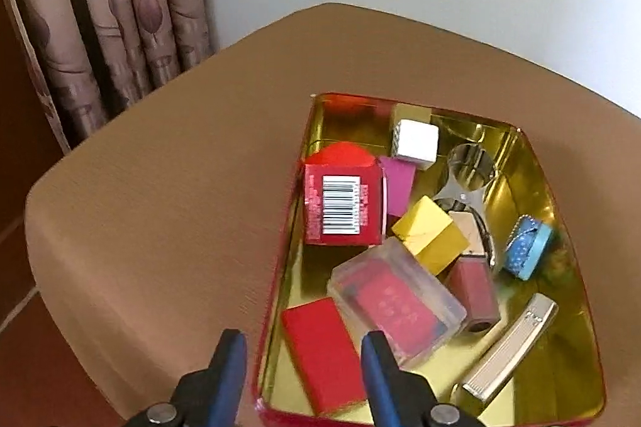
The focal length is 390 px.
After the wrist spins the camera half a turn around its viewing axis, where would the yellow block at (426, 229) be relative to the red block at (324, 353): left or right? left
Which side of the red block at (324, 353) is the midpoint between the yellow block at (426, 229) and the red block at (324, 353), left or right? right
